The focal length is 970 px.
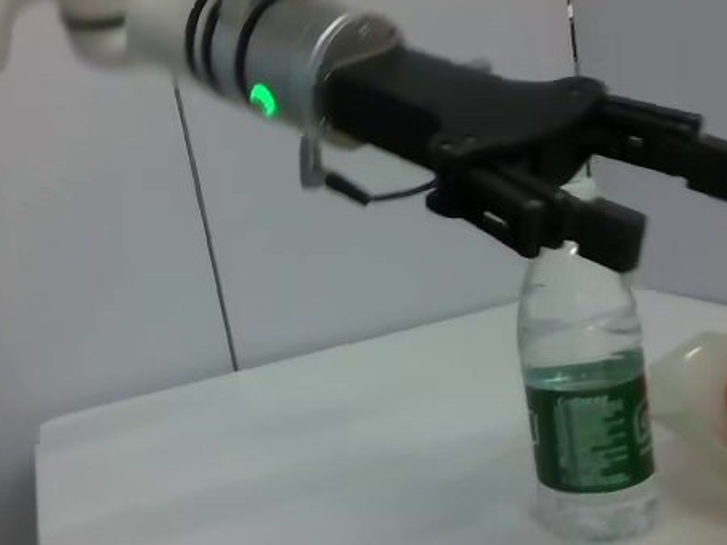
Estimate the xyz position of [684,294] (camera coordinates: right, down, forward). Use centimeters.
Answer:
(30.4, 2.1, 92.7)

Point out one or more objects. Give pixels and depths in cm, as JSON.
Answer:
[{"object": "pale-green fruit plate", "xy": [694, 379], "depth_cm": 57.4}, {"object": "bottle", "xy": [589, 412], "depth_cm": 46.2}]

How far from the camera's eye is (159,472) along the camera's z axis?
685 millimetres

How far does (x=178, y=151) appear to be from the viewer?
0.892 meters

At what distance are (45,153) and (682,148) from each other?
2.046ft

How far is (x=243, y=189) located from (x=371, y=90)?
0.537 metres

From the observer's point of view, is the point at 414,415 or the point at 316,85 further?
the point at 414,415

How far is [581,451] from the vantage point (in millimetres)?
466

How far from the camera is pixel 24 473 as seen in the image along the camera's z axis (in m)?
0.883

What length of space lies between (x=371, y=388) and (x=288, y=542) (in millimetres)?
272

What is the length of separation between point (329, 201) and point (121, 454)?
33.0 centimetres

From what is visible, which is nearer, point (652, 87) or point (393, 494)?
point (393, 494)

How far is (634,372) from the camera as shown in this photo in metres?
0.467

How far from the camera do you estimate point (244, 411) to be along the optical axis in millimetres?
796

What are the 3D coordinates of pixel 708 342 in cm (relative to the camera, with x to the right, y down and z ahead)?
(20.9, 4.2, 59.1)

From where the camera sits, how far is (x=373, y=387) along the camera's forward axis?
31.69 inches

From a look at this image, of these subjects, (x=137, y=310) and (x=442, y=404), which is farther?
(x=137, y=310)

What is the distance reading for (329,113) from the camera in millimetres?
414
